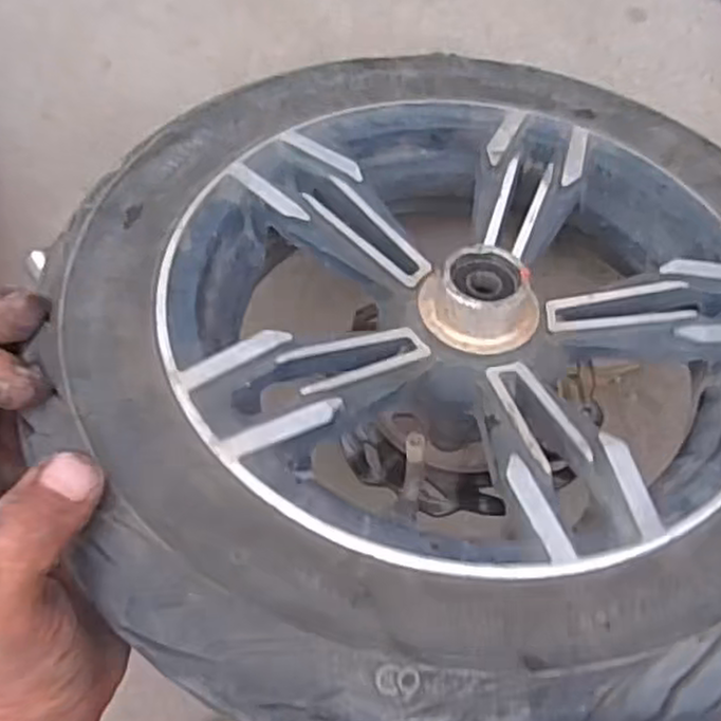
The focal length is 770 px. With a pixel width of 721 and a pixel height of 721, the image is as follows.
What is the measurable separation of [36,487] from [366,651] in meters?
0.117

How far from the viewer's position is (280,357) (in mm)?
318

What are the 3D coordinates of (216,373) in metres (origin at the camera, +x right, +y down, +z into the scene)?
(-0.054, 0.006, 0.313)

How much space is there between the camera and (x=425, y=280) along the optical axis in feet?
1.204

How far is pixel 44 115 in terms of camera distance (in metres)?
0.519

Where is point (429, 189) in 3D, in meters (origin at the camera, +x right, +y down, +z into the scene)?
(0.041, -0.096, 0.438)

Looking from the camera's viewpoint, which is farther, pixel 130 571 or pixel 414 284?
pixel 414 284

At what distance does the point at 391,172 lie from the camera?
1.427ft

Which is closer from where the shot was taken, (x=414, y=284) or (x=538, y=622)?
(x=538, y=622)

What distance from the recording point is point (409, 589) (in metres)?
0.254

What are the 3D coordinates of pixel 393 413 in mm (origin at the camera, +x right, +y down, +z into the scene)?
(19, 28, 394)

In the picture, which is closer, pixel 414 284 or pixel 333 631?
pixel 333 631

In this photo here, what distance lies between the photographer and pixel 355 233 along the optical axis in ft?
1.232

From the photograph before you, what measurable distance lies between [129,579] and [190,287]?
130mm

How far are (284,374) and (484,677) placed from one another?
0.474 feet

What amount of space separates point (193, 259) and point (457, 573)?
7.18 inches

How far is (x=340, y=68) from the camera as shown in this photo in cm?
43.9

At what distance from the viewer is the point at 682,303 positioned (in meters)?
0.350

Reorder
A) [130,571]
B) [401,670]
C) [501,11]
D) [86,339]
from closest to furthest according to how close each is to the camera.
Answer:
[401,670] → [130,571] → [86,339] → [501,11]

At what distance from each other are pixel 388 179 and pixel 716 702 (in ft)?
1.012

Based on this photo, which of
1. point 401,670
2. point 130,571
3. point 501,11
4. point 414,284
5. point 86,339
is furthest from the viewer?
point 501,11

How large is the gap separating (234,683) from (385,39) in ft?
1.349

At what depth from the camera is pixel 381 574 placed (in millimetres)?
258
